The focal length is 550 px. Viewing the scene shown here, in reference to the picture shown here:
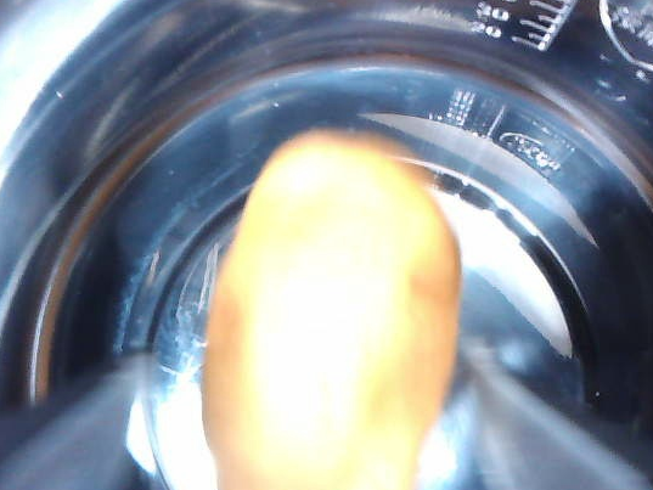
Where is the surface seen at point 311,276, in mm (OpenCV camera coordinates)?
(-2, 5, 91)

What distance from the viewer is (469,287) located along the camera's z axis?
16.6 centimetres

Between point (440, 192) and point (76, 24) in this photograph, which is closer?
point (76, 24)

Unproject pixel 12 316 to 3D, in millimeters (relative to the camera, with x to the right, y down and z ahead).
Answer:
(-82, 19, 142)

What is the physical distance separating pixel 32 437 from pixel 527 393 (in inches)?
2.83

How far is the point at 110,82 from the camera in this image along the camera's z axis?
121mm

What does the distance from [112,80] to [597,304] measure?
14.3 cm

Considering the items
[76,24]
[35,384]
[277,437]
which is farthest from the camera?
[35,384]

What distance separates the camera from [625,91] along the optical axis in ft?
0.416

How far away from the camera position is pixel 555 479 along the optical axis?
2.96 inches

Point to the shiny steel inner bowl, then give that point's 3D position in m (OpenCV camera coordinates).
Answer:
(29,207), at (-0.072, -0.009, 0.134)

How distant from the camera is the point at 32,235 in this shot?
0.139 meters

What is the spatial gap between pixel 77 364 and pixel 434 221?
11.4cm

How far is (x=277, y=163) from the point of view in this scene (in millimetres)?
102

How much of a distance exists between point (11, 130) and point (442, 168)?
111mm

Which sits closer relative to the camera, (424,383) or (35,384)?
(424,383)

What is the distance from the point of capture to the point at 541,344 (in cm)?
16.8

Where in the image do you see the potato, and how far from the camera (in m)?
(332, 366), 0.087 m

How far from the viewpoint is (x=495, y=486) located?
0.299ft
